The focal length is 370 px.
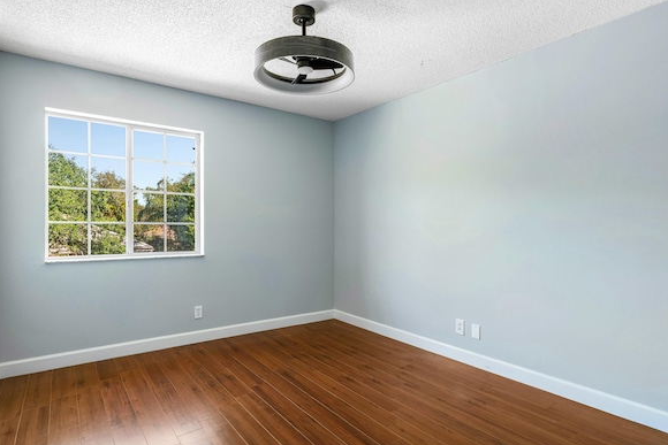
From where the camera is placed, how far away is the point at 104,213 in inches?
133

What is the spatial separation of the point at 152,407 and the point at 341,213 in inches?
118

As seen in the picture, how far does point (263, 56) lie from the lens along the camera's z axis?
2.08 metres

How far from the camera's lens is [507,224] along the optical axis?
305 centimetres

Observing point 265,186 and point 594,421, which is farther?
point 265,186

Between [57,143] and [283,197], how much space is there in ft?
7.40

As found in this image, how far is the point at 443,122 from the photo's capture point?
11.6ft

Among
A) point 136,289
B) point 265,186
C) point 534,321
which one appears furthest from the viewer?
point 265,186

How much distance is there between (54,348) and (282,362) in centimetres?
192

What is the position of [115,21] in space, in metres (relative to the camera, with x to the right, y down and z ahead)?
(-1.48, -1.36, 2.46)

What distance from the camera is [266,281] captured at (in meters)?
4.28

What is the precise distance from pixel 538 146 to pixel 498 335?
1.56 m

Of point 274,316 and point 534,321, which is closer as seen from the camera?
point 534,321

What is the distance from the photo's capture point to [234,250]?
13.3 ft

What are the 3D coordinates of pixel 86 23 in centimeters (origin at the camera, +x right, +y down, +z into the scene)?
(-169, -136, 248)

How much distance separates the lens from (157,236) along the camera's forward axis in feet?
12.1

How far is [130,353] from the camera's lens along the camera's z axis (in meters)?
3.39

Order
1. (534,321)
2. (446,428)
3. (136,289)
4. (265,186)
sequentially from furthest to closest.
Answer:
(265,186)
(136,289)
(534,321)
(446,428)

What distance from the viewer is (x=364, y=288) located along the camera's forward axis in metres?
4.41

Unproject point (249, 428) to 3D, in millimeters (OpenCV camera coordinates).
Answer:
(-518, 1260, 2226)

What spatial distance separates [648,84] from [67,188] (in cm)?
445

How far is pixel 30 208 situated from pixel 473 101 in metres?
3.87

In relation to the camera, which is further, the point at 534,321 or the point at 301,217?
the point at 301,217
